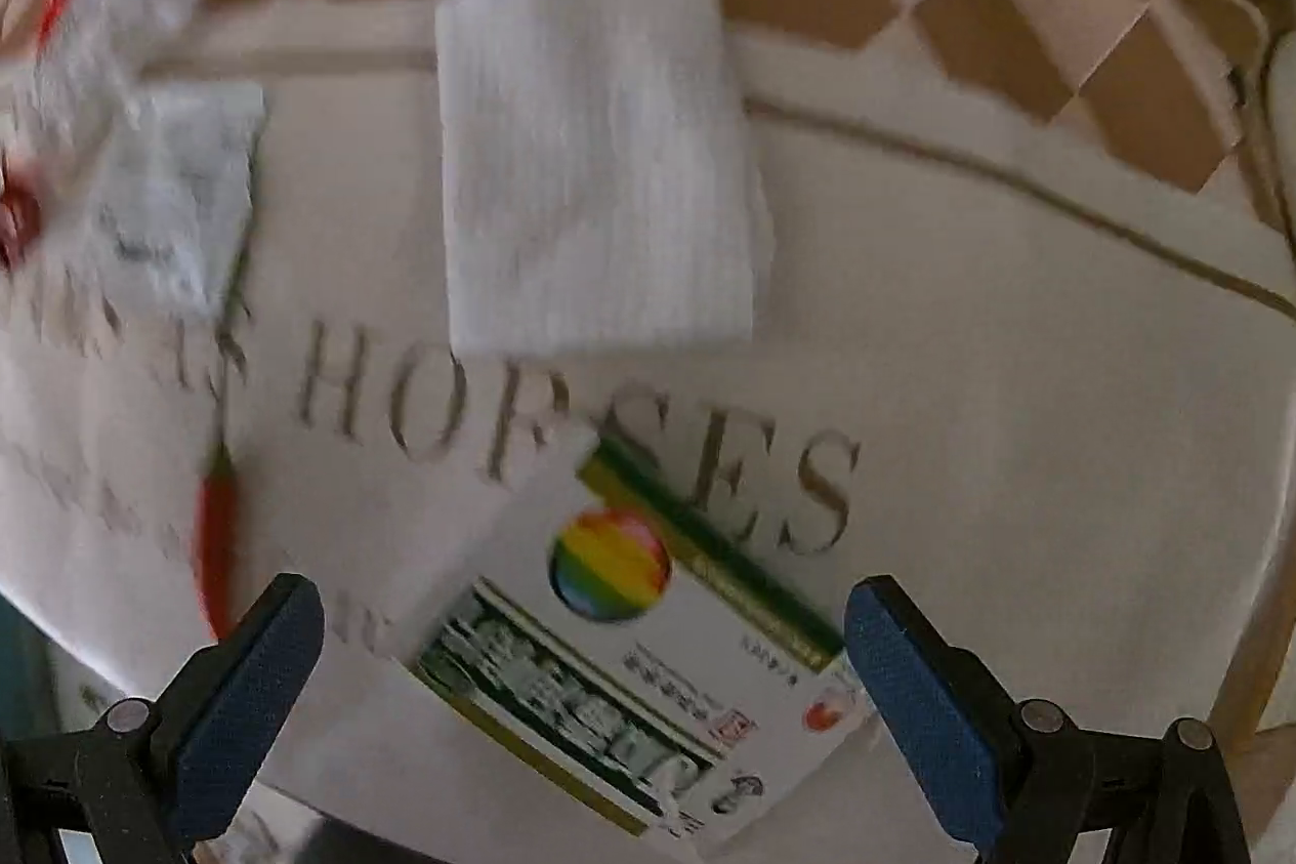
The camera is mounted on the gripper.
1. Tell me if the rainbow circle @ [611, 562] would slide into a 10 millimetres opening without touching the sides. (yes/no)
no
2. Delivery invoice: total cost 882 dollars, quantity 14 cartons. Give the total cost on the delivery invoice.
882 dollars
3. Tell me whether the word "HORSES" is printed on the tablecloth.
Yes, the word "HORSES" is printed on the tablecloth.
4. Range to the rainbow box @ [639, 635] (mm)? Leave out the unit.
143
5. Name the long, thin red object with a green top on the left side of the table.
a red chilli
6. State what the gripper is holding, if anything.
nothing
